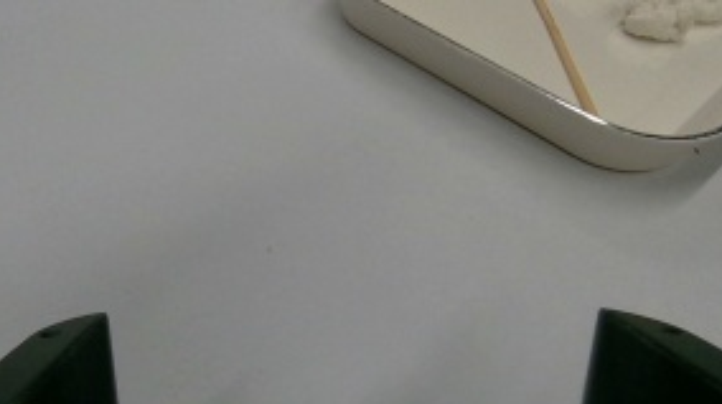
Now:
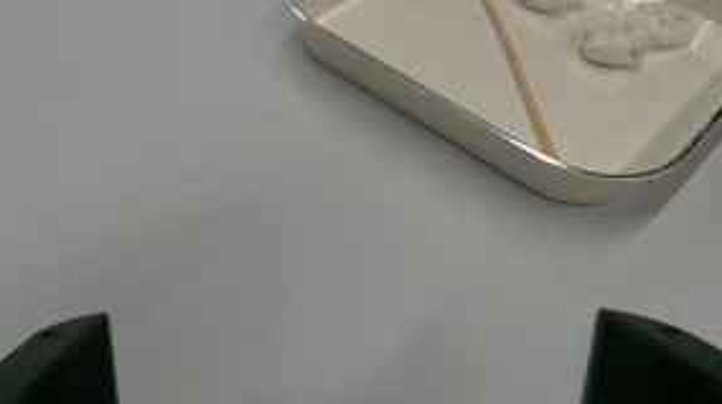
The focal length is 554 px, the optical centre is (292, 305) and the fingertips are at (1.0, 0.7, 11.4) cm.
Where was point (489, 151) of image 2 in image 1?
[533, 115]
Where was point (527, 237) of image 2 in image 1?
[572, 202]
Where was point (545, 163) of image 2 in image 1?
[590, 123]
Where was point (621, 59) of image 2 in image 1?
[665, 33]
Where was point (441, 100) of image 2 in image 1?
[486, 61]
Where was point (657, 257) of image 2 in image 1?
[707, 225]
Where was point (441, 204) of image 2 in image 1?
[482, 168]
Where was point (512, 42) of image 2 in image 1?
[553, 15]
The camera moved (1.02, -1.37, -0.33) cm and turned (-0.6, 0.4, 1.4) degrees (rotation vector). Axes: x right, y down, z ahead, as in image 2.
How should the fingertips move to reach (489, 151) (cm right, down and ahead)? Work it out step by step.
Same point in image 1: (533, 115)
Lens distortion: small
With the camera's turn undone = (533, 115) rotated by (0.6, -0.4, -1.4) degrees = (525, 103)
Disparity in y = 103 - 151 = -48 px
Pixels from centre = 103 - 305 = -202 px
Depth = (focal length · move down - pixels from centre · move ahead) / disparity = (554 · (-1.37) - (-202) · (-0.33)) / (-48) = (-758.98 - 66.66) / (-48) = -825.64 / (-48) = 17.2 cm
Right of the camera = (x - centre x) · depth / focal length = (489 - 292) · 17.2 / 554 = 6.1 cm
Down from the camera = (y - centre y) · depth / focal length = (151 - 305) · 17.2 / 554 = -4.8 cm
From the fingertips = (right, down, depth) - fingertips = (6.1, -4.8, 17.2) - (1.0, 0.7, 11.4) = (5.1, -5.5, 5.8) cm
Is that point where the fingertips would close? no
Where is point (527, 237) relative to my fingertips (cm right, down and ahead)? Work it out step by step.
Same point in image 1: (572, 202)
Lens distortion: small
With the camera's turn undone = (572, 202) rotated by (0.6, -0.4, -1.4) degrees = (565, 190)
Disparity in y = 190 - 237 = -47 px
Pixels from centre = 190 - 305 = -115 px
Depth = (focal length · move down - pixels from centre · move ahead) / disparity = (554 · (-1.37) - (-115) · (-0.33)) / (-47) = (-758.98 - 37.95) / (-47) = -796.93 / (-47) = 17.0 cm
Right of the camera = (x - centre x) · depth / focal length = (527 - 292) · 17.0 / 554 = 7.2 cm
Down from the camera = (y - centre y) · depth / focal length = (237 - 305) · 17.0 / 554 = -2.1 cm
From the fingertips = (right, down, depth) - fingertips = (7.2, -2.1, 17.0) - (1.0, 0.7, 11.4) = (6.2, -2.8, 5.6) cm
Is that point where the fingertips would close? no
